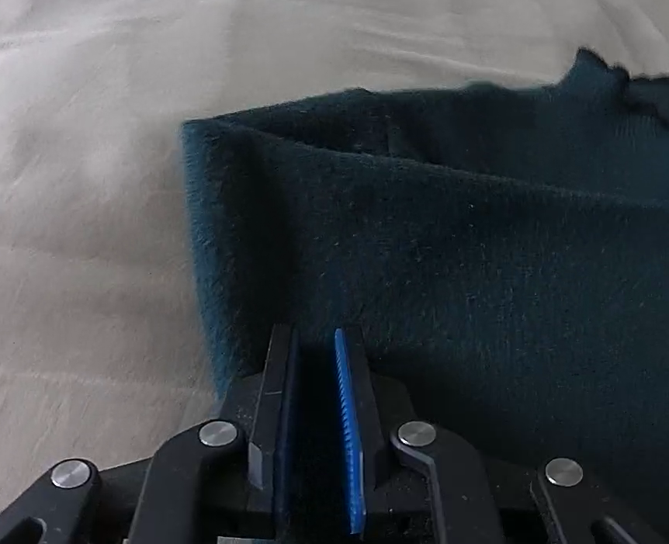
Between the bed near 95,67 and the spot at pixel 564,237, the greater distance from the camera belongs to the bed near 95,67.
